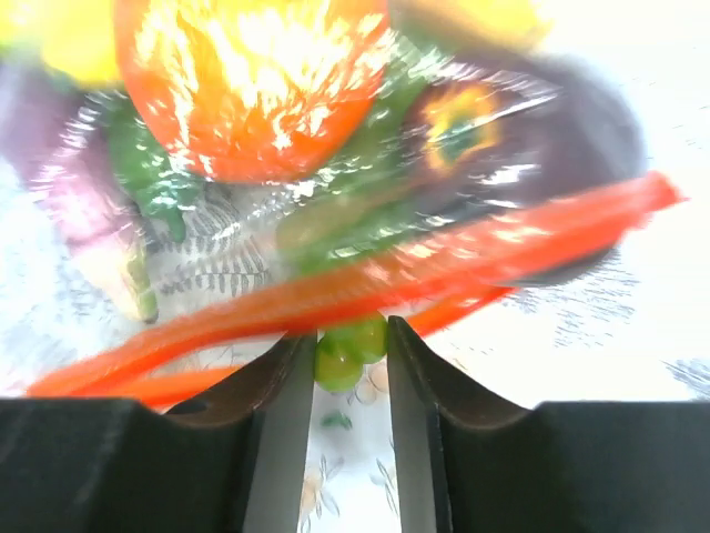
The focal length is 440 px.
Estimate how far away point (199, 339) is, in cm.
15.1
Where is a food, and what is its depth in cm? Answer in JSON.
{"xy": [252, 89], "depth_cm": 13.3}
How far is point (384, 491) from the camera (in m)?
0.182
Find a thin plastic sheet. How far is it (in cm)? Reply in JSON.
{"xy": [272, 167], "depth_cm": 14.5}
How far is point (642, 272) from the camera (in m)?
0.185
